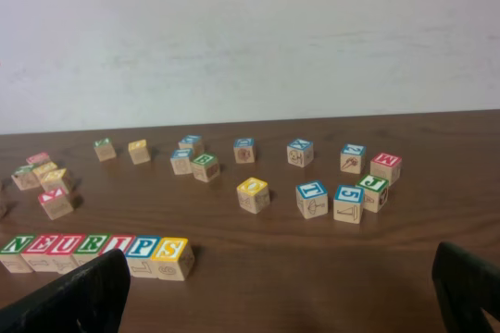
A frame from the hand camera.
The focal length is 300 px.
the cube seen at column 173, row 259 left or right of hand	left
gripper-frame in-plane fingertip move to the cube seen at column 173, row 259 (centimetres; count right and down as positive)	[-9.8, 13.1]
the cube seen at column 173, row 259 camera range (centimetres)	28.7
